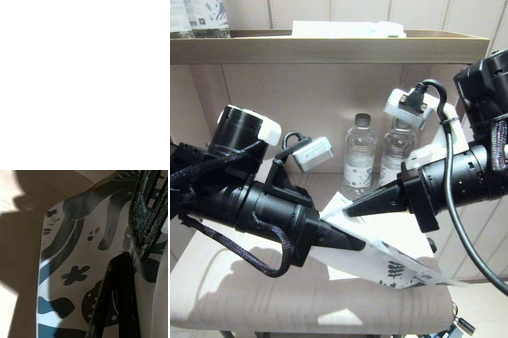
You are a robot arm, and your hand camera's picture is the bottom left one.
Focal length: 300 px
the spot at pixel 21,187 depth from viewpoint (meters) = 0.261
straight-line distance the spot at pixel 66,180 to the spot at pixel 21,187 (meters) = 0.045
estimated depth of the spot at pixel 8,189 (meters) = 0.255
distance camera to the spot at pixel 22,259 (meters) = 0.236
